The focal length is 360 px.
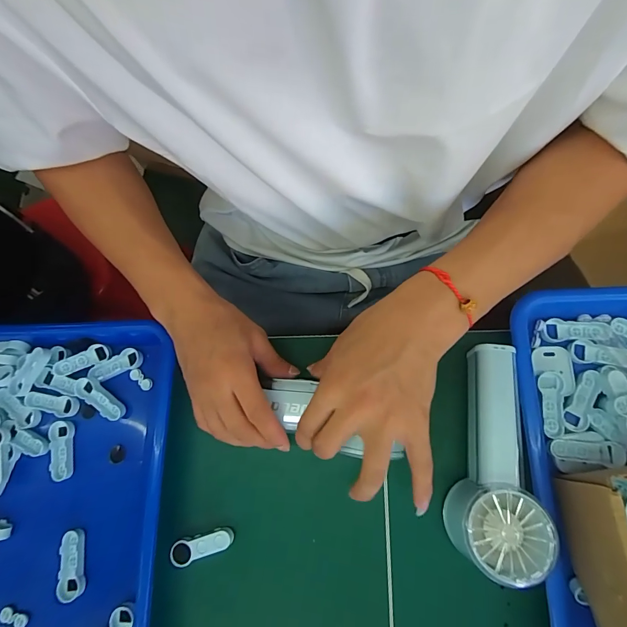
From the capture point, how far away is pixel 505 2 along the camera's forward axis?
0.145m

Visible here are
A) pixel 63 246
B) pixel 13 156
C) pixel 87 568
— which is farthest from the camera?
pixel 63 246

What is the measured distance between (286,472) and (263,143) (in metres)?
0.279

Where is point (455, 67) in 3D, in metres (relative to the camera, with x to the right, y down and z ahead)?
(0.066, -0.114, 0.168)

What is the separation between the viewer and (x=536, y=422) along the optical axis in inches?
10.68

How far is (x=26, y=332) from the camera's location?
35.0 centimetres

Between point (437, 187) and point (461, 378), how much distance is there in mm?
158

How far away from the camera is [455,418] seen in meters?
0.299

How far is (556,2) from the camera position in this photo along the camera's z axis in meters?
0.148

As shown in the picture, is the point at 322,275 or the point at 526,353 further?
the point at 322,275

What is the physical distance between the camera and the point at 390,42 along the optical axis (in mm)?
164

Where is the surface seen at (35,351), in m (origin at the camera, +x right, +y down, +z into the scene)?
(-0.256, 0.036, 0.333)

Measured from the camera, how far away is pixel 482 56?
0.163 m

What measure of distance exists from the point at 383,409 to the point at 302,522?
16.9 cm

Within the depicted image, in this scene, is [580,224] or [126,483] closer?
[580,224]

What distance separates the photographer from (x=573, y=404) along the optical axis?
285 mm

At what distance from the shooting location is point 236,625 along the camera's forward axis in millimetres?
291

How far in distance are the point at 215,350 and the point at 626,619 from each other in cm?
29.0

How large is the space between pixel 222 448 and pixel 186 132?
0.854 feet

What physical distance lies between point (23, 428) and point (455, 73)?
0.427 m

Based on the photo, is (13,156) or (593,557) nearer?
(593,557)

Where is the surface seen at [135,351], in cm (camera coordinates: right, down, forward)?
(-16.7, 3.6, 34.0)

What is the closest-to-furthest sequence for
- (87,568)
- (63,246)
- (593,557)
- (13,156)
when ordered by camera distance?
(593,557) → (13,156) → (87,568) → (63,246)
